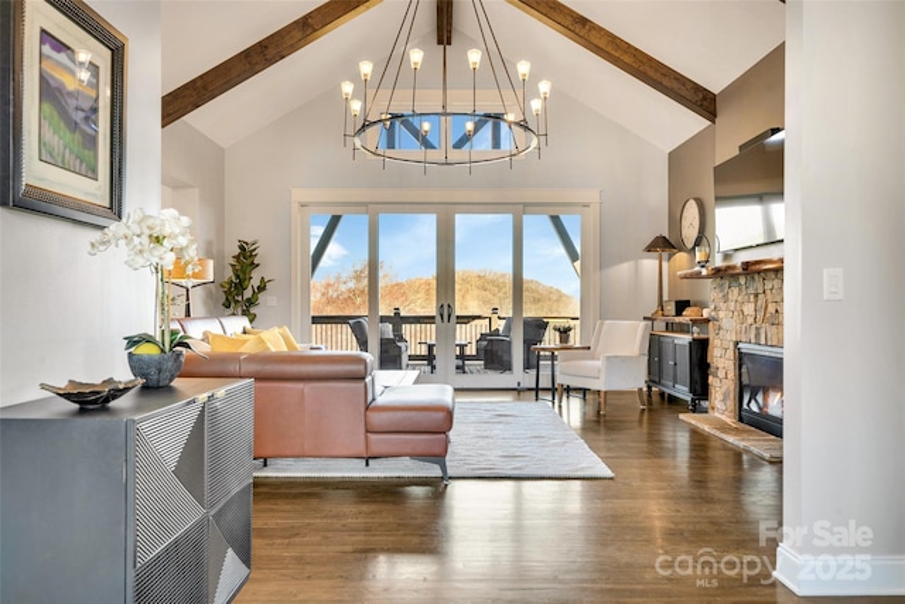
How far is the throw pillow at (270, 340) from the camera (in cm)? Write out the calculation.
Endpoints: (257, 333), (287, 350)
Real size ≈ 28.3 cm
Apparent size = √((287 - 257)² + (350 - 333)²) = 34 px
Focal length ≈ 620 px
Distance = focal length × real size / apparent size = 620 × 28.3 / 34 = 516.1 cm
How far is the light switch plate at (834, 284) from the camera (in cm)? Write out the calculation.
Endpoints: (833, 267), (833, 300)
Real size ≈ 11.9 cm
Apparent size = 300 - 267 = 33 px
Distance = focal length × real size / apparent size = 620 × 11.9 / 33 = 223.6 cm
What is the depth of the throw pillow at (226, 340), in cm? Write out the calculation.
Endpoints: (205, 337), (247, 342)
Real size ≈ 27.5 cm
Apparent size = √((247 - 205)² + (342 - 337)²) = 42 px
Distance = focal length × real size / apparent size = 620 × 27.5 / 42 = 406.0 cm
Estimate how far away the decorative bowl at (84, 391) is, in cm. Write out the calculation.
Endpoints: (40, 387), (143, 381)
Real size ≈ 26.1 cm
Apparent size = √((143 - 40)² + (387 - 381)²) = 103 px
Distance = focal length × real size / apparent size = 620 × 26.1 / 103 = 157.1 cm
